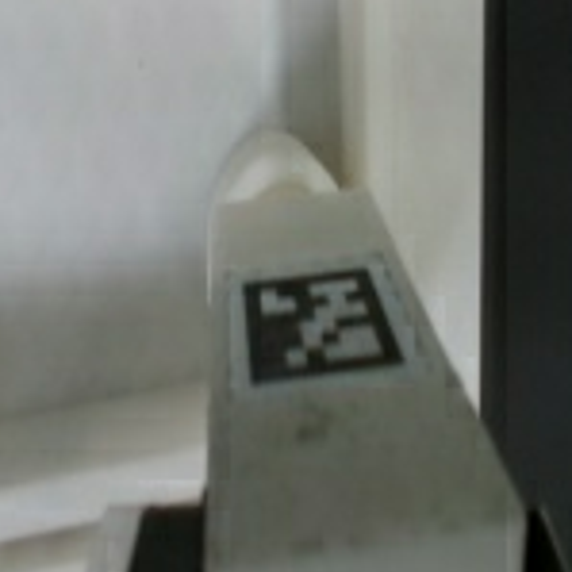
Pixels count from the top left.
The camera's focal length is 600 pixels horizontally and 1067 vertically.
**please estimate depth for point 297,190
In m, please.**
The camera sees point 297,190 at a depth of 0.141 m.

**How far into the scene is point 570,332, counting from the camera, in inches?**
In camera coordinates, point 570,332 has a depth of 7.0 in.

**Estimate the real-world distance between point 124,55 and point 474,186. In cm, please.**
Point 124,55 and point 474,186 are 8.4 cm apart.

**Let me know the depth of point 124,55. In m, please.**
The depth of point 124,55 is 0.145 m.

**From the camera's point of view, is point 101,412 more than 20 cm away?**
No

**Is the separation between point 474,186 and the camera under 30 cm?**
Yes

